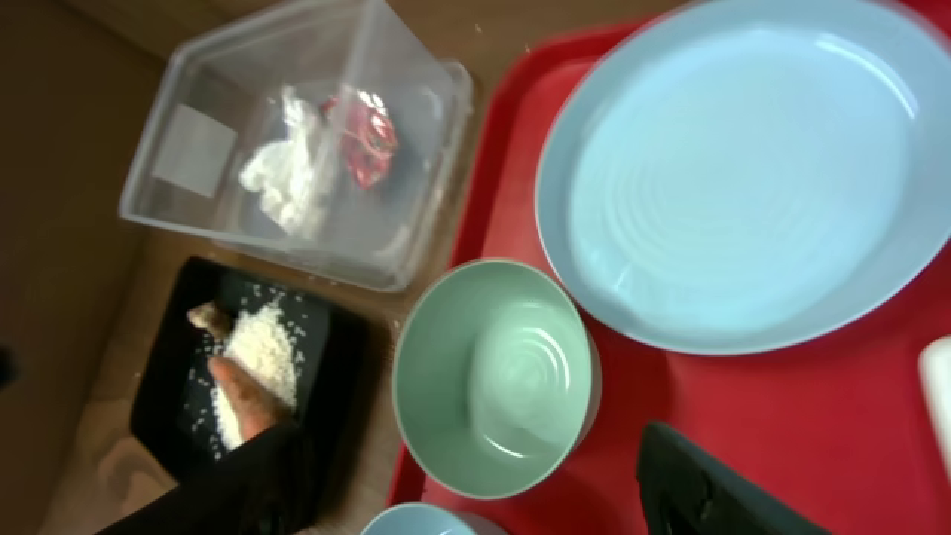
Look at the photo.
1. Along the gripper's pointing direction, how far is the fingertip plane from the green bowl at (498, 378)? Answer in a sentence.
Along the tool axis, the green bowl at (498, 378) sits beyond the tool tip by 162 mm.
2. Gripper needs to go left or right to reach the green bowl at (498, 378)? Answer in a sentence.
The side of the gripper that the green bowl at (498, 378) is on is the right.
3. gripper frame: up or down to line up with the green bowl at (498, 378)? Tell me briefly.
It's down in the gripper's frame.
